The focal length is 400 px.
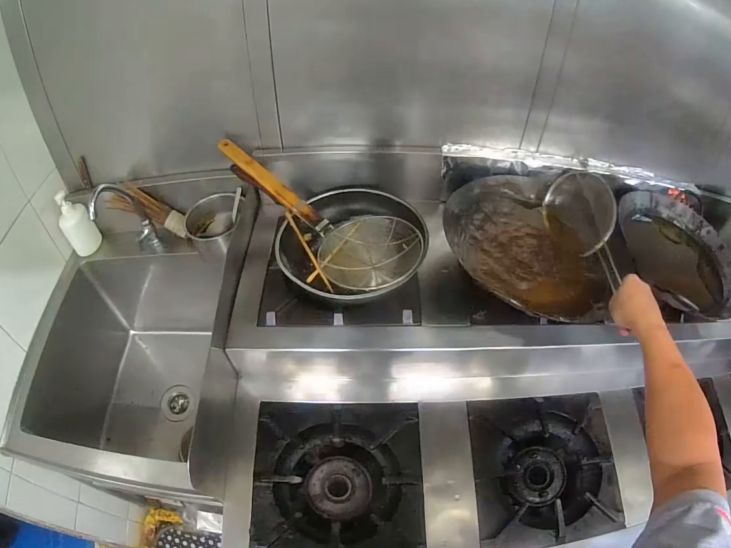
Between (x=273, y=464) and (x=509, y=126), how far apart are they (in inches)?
33.07

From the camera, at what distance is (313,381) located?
0.759m

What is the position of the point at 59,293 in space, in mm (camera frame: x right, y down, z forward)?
(-814, 26, 830)

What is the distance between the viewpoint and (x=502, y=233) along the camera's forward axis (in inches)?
30.07

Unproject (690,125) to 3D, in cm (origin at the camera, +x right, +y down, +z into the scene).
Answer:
(82.4, -41.7, 72.4)

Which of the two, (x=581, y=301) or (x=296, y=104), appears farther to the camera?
(x=296, y=104)

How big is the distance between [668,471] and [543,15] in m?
0.775

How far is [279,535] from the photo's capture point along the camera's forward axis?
549 mm

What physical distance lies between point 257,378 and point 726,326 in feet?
3.844

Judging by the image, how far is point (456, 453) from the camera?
2.092 feet

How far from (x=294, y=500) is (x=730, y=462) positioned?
3.186ft

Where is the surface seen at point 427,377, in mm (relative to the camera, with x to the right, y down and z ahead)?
(123, 205, 767)

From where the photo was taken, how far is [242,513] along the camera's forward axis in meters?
0.572

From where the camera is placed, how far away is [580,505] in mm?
554

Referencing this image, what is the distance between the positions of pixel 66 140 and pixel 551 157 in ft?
3.991

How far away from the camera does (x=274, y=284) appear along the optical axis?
78.2cm

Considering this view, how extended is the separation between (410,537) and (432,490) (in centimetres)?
9.3

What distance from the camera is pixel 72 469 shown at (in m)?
0.795

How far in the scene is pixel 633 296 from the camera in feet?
1.562
